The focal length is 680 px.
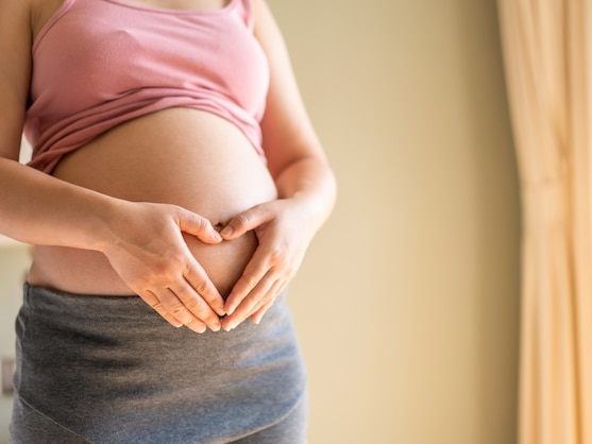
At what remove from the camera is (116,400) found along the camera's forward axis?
855 millimetres

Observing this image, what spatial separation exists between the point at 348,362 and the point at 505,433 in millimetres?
475

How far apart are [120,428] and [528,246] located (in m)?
1.20

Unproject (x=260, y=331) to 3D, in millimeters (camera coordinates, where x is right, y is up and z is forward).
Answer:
(-49, -154, 952)

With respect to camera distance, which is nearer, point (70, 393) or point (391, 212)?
point (70, 393)

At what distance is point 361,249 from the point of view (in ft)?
5.87

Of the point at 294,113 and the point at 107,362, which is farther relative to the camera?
the point at 294,113

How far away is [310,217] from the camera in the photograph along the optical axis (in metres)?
0.96

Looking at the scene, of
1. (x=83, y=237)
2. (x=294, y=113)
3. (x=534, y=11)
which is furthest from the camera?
(x=534, y=11)

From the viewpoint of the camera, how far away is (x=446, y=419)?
1.81m

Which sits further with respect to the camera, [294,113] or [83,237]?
[294,113]

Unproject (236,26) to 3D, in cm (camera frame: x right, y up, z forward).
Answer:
(-9, 31, 107)

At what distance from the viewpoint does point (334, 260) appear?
178 centimetres

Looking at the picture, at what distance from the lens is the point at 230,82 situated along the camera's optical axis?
1024 mm

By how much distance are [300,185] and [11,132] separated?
412 millimetres

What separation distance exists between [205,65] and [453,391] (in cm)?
120

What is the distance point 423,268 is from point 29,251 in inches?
39.6

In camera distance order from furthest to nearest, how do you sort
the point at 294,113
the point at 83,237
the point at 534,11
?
the point at 534,11 > the point at 294,113 > the point at 83,237

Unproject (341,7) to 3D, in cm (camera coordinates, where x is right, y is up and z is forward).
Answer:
(12, 56, 178)

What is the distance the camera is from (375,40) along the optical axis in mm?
1792

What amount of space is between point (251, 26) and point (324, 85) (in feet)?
2.15

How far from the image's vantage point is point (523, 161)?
170cm

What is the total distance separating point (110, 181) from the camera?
899 mm
